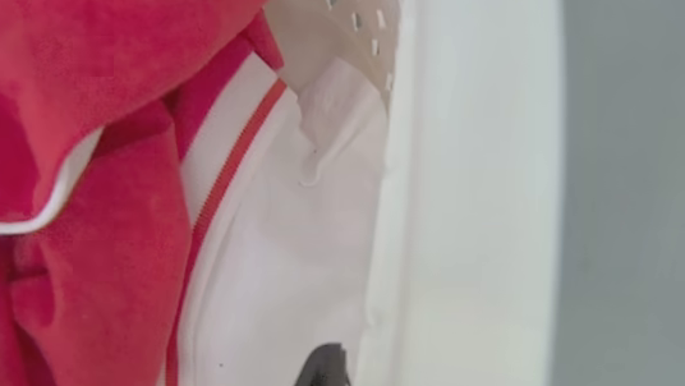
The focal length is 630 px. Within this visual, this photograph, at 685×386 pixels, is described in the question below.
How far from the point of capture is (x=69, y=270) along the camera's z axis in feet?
0.428

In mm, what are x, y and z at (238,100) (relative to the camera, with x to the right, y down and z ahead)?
(-23, -20, 142)

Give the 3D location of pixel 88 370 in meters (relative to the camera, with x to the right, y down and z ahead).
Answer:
(-0.055, 0.039, 0.136)

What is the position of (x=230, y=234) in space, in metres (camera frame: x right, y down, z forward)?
(-0.025, 0.010, 0.140)

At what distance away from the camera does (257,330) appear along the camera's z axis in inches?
5.58

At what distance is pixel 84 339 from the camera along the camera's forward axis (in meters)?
0.133

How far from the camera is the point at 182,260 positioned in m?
0.137

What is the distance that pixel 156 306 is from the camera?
13.7cm

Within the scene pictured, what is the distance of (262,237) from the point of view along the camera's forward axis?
141 mm

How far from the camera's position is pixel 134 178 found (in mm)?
134

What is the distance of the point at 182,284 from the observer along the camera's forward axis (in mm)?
139

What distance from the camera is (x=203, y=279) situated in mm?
139
